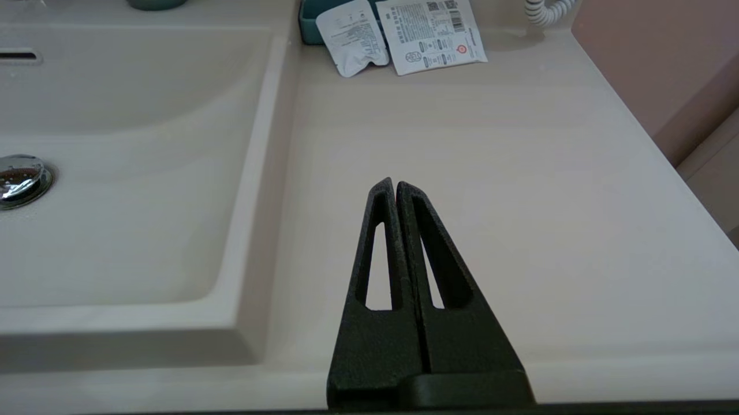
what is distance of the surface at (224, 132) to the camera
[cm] 39.6 centimeters
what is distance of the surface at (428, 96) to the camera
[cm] 40.4 centimeters
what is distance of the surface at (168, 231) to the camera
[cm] 34.3 centimeters
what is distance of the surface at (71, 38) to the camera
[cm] 38.0 centimeters
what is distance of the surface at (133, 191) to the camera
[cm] 38.3 centimeters
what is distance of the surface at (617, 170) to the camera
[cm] 34.1 centimeters
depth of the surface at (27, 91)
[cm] 40.9 centimeters
